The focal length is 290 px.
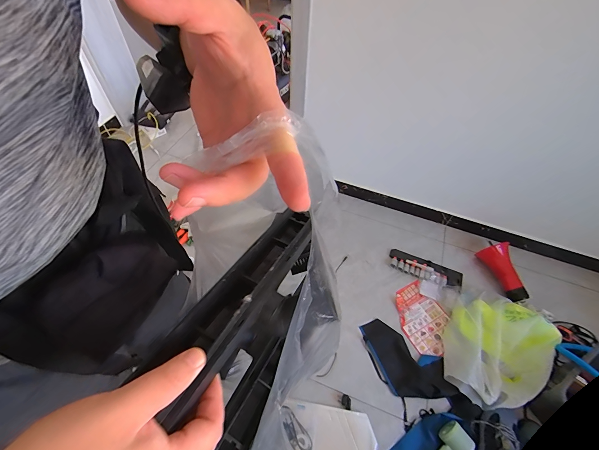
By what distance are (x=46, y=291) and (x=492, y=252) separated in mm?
1456

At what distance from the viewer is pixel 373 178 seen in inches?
62.81

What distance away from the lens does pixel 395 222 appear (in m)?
1.483

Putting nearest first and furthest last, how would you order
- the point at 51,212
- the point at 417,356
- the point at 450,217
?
the point at 51,212 → the point at 417,356 → the point at 450,217

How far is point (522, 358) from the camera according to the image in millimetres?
1009

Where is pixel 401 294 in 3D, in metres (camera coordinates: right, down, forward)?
(0.437, 0.298, 1.251)

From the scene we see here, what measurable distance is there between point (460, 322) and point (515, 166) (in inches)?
25.31

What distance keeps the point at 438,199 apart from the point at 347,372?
900 millimetres

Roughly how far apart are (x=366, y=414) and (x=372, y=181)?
109.6 centimetres

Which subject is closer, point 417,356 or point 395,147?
point 417,356

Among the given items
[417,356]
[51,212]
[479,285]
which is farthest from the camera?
[479,285]

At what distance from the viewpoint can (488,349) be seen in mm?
1070

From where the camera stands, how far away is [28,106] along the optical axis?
0.197 m

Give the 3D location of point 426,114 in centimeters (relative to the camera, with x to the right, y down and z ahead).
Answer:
(49.1, -42.9, 112.8)

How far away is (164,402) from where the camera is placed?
0.176 metres

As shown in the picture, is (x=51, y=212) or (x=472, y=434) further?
(x=472, y=434)

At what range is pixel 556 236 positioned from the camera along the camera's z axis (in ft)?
4.347

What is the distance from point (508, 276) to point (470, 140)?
0.599m

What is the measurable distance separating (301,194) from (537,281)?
1635 mm

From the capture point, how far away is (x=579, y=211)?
121.1cm

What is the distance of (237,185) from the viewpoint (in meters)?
0.151

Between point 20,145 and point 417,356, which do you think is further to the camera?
point 417,356

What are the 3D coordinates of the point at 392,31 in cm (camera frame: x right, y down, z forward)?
(29.2, -60.8, 91.8)
